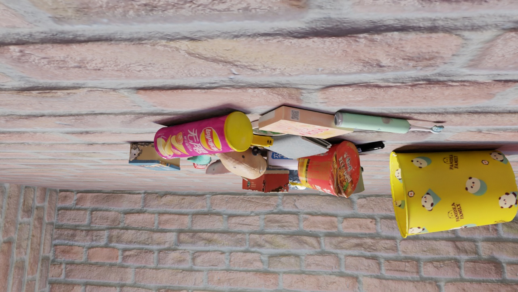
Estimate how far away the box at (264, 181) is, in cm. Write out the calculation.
Opposite edges: (242, 181), (289, 181)
Real size across the view ~ 13.6 cm
Size in pixels = 289 - 242 = 47 px
Focal length ~ 370 px
Depth = focal length * real size / size in pixels = 370 * 13.6 / 47 = 107.1 cm
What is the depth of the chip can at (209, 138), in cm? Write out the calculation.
Opposite edges: (153, 140), (252, 129)
Real size across the view ~ 19.2 cm
Size in pixels = sqrt((252 - 153)**2 + (140 - 129)**2) = 100 px
Depth = focal length * real size / size in pixels = 370 * 19.2 / 100 = 71.0 cm
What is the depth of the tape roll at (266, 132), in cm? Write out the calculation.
Opposite edges: (253, 121), (281, 135)
Real size across the view ~ 6.4 cm
Size in pixels = sqrt((281 - 253)**2 + (135 - 121)**2) = 31 px
Depth = focal length * real size / size in pixels = 370 * 6.4 / 31 = 76.4 cm
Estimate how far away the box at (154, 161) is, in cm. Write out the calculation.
Opposite edges: (129, 154), (180, 159)
Real size across the view ~ 14.2 cm
Size in pixels = sqrt((180 - 129)**2 + (159 - 154)**2) = 51 px
Depth = focal length * real size / size in pixels = 370 * 14.2 / 51 = 103.0 cm
